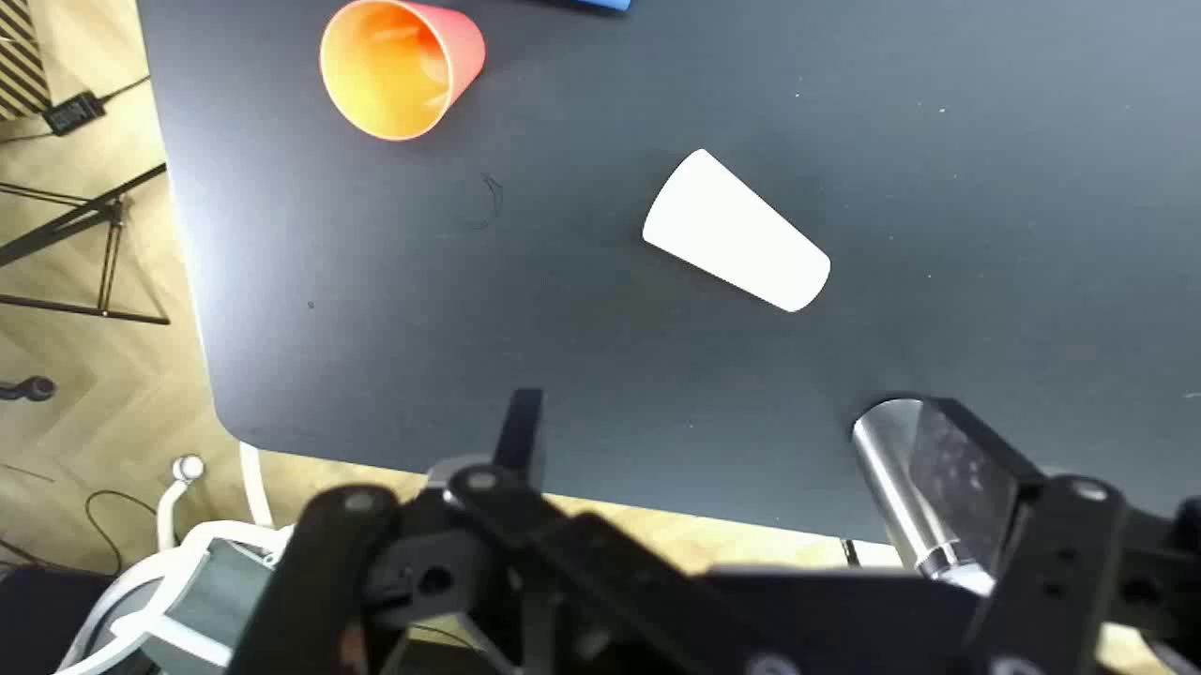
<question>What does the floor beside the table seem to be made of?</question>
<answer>It seems to be made of light wood, or something that looks like it.</answer>
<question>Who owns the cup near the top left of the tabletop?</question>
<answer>Can't tell from the photo</answer>
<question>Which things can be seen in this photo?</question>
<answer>Two cups, a dark tabletop, black gripper parts, a shiny metal cylinder, part of a blue object, a white-framed chair and a wooden floor.</answer>
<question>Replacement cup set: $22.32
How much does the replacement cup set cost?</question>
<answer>$22.32</answer>
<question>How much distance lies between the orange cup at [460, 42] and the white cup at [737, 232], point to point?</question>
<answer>Approximately 27.9 cm.</answer>
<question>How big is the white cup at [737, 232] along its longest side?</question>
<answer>I make the white cup at [737, 232] about 16.8 cm.</answer>
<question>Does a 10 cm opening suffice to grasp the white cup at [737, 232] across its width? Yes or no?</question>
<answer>yes</answer>
